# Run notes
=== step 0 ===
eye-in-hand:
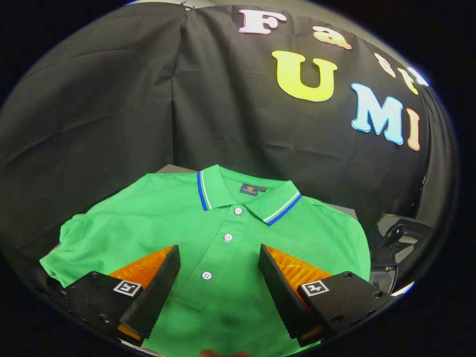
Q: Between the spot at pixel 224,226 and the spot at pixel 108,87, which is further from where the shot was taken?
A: The spot at pixel 108,87
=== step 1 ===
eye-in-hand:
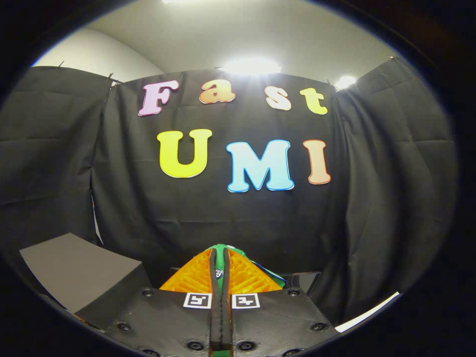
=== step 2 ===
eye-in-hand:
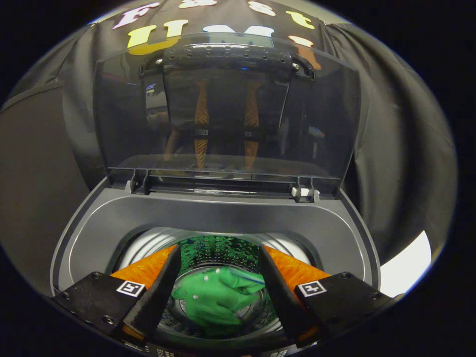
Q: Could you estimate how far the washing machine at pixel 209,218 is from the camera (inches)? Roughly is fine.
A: About 9 inches
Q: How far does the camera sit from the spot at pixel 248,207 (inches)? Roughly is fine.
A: About 9 inches
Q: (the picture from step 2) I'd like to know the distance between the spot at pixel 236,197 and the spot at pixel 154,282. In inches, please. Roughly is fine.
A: About 7 inches
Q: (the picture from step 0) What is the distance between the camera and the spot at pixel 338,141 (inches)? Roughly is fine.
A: About 26 inches
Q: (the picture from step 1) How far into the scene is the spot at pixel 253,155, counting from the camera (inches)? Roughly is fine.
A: About 34 inches
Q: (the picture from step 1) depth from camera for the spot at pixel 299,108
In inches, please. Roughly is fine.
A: About 36 inches
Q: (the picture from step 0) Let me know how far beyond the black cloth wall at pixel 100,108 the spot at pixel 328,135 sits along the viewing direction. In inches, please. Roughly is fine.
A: About 11 inches
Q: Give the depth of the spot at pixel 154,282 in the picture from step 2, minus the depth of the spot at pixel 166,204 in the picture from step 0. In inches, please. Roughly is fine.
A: -6 inches
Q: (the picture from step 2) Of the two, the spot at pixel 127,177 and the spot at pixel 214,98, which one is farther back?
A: The spot at pixel 127,177
